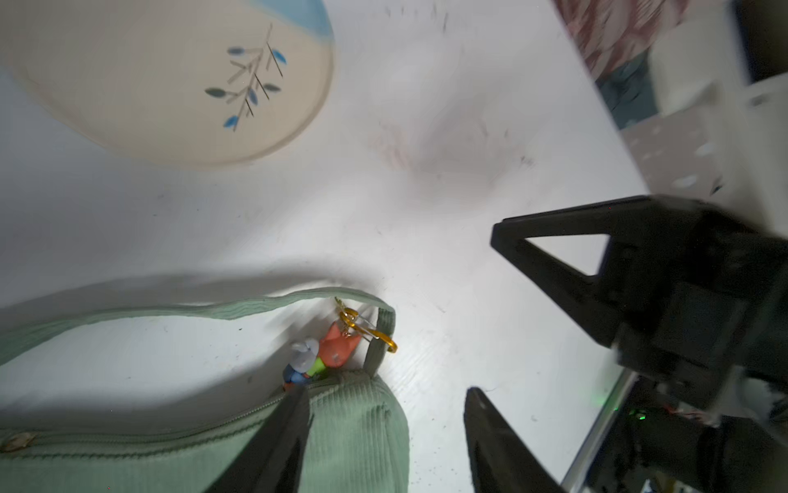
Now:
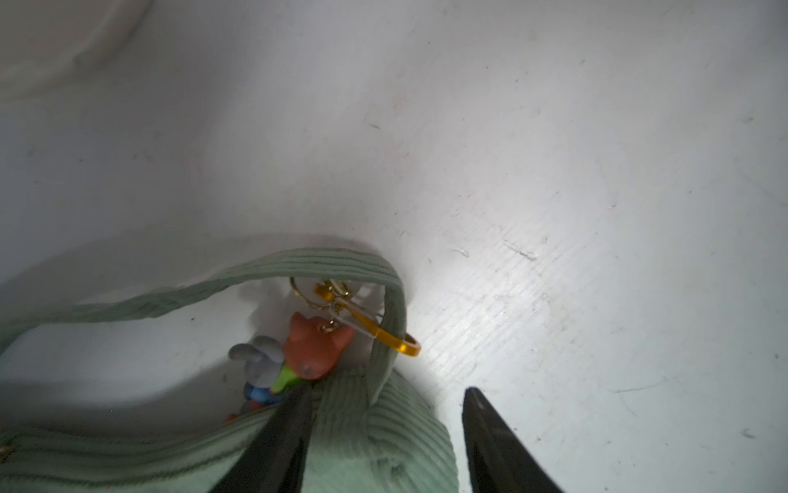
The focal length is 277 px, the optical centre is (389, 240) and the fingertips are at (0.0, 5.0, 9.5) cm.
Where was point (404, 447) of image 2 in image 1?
[390, 398]
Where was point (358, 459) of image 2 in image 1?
[370, 404]
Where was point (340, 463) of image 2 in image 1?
[358, 407]
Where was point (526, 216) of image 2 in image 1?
[442, 290]
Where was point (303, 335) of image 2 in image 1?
[335, 336]
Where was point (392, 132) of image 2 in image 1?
[387, 237]
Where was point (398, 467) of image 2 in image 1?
[388, 411]
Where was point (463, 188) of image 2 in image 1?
[416, 271]
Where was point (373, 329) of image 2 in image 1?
[376, 333]
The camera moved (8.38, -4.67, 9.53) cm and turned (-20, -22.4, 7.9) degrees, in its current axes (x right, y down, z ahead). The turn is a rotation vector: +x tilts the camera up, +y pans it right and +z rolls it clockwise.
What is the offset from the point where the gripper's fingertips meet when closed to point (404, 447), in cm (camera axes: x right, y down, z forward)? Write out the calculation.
Same point in image 1: (390, 398)
Lens distortion: small
With the camera's turn undone = (390, 398) rotated by (20, 22.4, -7.9) degrees = (513, 286)
Parallax in y = 286 − 447 = -161 px
Pixels from centre = 286 − 240 = 46 px
Depth = (focal length × move down − pixels from centre × move ahead) / parallax = (277 × (-4.67) − 46 × 9.53) / (-161) = (-1293.59 − 438.38) / (-161) = -1731.97 / (-161) = 10.8 cm
Right of the camera ≈ 0.6 cm
Down from the camera ≈ 7.6 cm
From the fingertips = (right, down, depth) − fingertips = (0.6, 7.6, 10.8) − (0.0, 5.0, 9.5) = (0.6, 2.6, 1.3) cm
Between the fingers? no
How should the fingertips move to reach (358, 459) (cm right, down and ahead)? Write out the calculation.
Same point in image 1: (370, 404)
Lens distortion: small
With the camera's turn undone = (370, 404) rotated by (20, 22.4, -7.9) degrees = (493, 291)
Parallax in y = 291 − 459 = -168 px
Pixels from centre = 291 − 240 = 51 px
Depth = (focal length × move down − pixels from centre × move ahead) / parallax = (277 × (-4.67) − 51 × 9.53) / (-168) = (-1293.59 − 486.03) / (-168) = -1779.62 / (-168) = 10.6 cm
Right of the camera ≈ -1.2 cm
Down from the camera ≈ 7.8 cm
From the fingertips = (right, down, depth) − fingertips = (-1.2, 7.8, 10.6) − (0.0, 5.0, 9.5) = (-1.2, 2.8, 1.1) cm
Between the fingers? no
